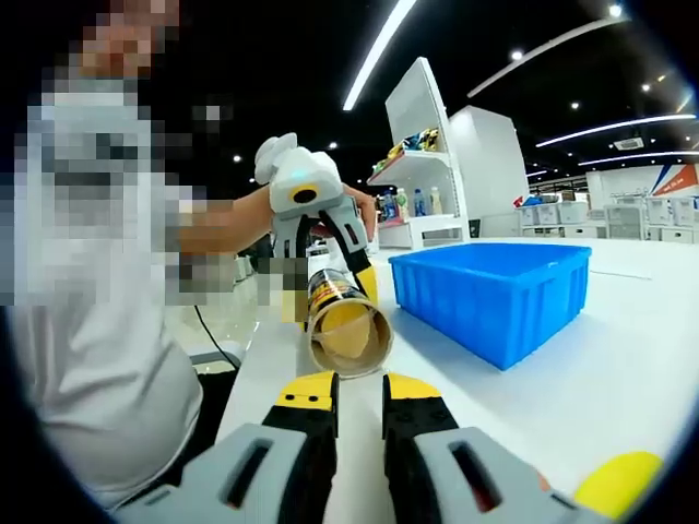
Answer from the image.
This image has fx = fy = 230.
Estimate the camera's range to the point at [392, 366]. I need it in centimetres. Roughly is fine.
18 centimeters
Distance of the point at [181, 389] from the lens? I need it in centimetres. Roughly is fine.
18 centimeters
Depth estimate for the point at [435, 225], please. I need it in centimetres. Roughly is fine.
118 centimeters
How far off is the point at [392, 366] from the point at [404, 165]? I need it in centimetres. Roughly is fine.
132 centimeters
